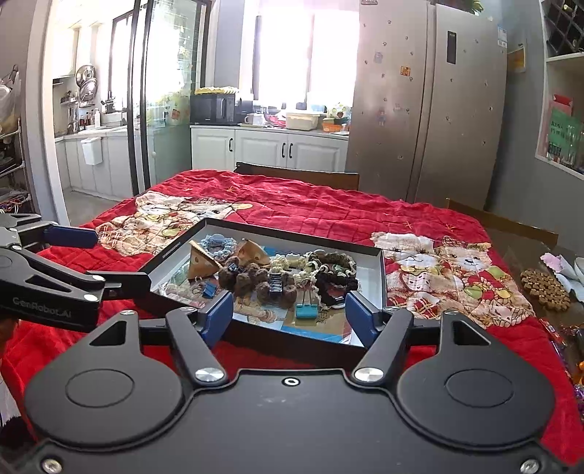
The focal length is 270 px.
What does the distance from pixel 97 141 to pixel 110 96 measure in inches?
44.26

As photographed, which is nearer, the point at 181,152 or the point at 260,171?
the point at 260,171

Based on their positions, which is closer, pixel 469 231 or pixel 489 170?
pixel 469 231

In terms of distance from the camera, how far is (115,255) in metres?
0.417

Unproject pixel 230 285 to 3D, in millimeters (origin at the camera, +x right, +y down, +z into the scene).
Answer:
(-83, 77, 362)

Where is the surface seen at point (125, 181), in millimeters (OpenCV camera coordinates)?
(-1645, -482, 2330)

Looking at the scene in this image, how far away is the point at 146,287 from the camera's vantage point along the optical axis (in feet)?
0.552

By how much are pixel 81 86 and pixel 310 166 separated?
11.425 feet

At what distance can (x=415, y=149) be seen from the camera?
137.5 cm

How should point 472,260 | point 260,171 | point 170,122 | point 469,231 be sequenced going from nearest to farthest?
point 472,260 < point 469,231 < point 260,171 < point 170,122

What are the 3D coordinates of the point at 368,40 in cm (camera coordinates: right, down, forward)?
(43.2, -104.7, 119.5)

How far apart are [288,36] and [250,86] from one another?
61.0 cm

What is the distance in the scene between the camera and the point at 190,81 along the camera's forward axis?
212.5 cm

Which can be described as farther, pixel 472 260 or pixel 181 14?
pixel 181 14

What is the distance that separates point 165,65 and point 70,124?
226.7 centimetres

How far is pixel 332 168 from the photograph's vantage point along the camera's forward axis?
1.930 m

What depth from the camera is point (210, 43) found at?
2.073 meters

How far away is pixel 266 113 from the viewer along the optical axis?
2155 millimetres

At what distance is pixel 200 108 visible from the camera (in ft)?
6.934

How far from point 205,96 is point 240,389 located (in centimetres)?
242.3

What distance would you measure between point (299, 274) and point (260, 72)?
242.5 cm

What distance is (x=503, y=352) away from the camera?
0.052 m

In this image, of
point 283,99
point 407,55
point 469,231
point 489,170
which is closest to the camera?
point 469,231
